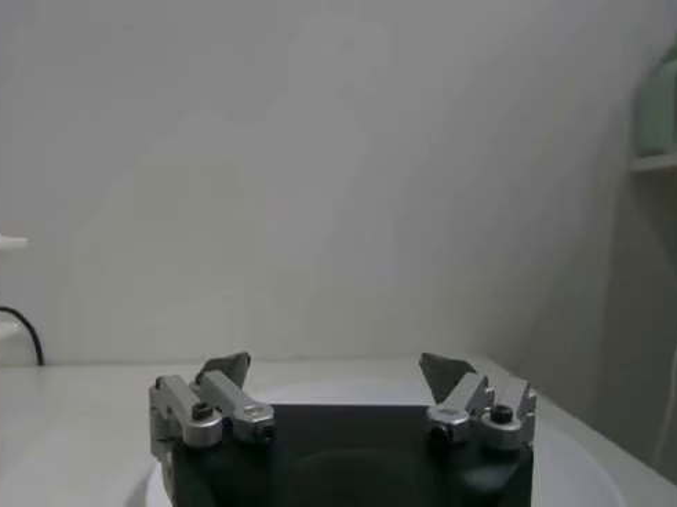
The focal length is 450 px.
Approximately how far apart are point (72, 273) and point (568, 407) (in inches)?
30.91

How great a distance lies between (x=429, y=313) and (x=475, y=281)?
8.4 cm

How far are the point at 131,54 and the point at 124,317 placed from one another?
36.5 cm

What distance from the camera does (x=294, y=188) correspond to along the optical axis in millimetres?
641

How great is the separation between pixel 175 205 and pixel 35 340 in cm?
27.6

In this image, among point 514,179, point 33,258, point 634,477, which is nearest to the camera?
point 634,477

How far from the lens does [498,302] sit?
2.309 ft

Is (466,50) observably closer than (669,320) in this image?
Yes

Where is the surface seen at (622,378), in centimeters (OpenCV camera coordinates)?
(45.8, 20.1, 74.7)

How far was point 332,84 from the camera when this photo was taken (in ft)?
2.082

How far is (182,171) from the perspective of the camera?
0.620 m

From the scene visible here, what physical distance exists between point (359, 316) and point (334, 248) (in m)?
0.108

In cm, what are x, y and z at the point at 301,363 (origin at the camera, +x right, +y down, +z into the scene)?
(-5.4, 15.7, 64.5)

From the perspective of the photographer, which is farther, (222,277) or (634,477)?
(222,277)

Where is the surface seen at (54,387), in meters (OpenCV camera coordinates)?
(-0.349, 0.165, 0.533)

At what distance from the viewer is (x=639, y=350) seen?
0.746m

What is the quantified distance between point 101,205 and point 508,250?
59.6cm

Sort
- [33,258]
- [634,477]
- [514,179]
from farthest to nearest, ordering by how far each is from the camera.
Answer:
[514,179], [33,258], [634,477]

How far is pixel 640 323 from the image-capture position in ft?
2.434

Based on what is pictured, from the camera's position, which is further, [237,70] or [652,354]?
[652,354]

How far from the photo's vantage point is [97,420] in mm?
446

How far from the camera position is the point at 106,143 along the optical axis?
60.5cm

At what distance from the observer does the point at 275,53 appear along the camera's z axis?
0.621m
